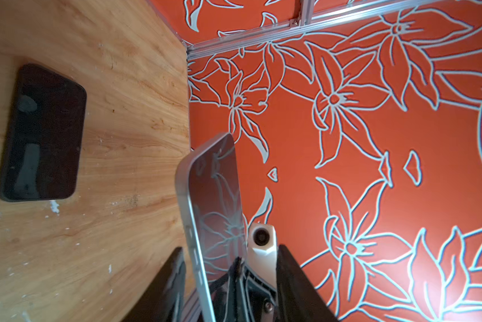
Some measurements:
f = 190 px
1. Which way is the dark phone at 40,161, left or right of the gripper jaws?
Left, no doubt.
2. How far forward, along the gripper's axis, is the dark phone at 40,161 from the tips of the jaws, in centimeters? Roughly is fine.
Close to 14cm.
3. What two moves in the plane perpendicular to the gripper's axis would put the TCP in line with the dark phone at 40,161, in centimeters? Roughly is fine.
Move the gripper 22cm to the left and 3cm down.
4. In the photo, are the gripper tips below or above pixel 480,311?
In the photo, the gripper tips are above pixel 480,311.
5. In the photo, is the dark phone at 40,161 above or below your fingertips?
The dark phone at 40,161 appears above the fingertips in the photo.
